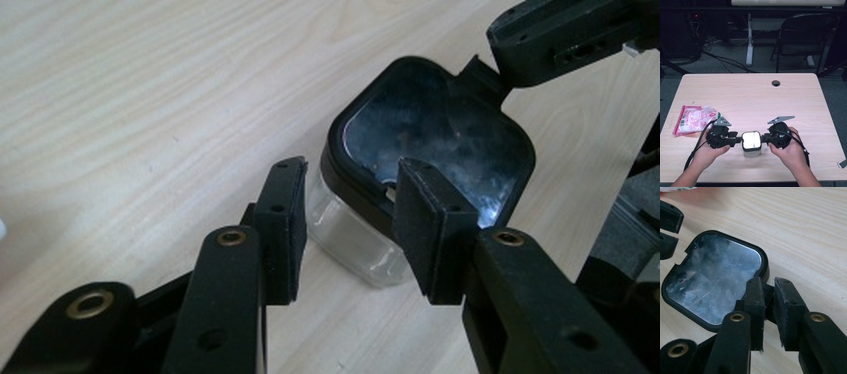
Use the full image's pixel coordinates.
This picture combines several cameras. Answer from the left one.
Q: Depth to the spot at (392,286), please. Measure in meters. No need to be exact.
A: Approximately 0.20 meters.
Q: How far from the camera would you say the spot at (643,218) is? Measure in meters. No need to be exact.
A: That's 1.10 meters.
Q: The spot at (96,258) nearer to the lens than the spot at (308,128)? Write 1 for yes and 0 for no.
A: 1
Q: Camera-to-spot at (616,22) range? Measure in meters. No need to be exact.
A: I'd estimate 0.12 meters.
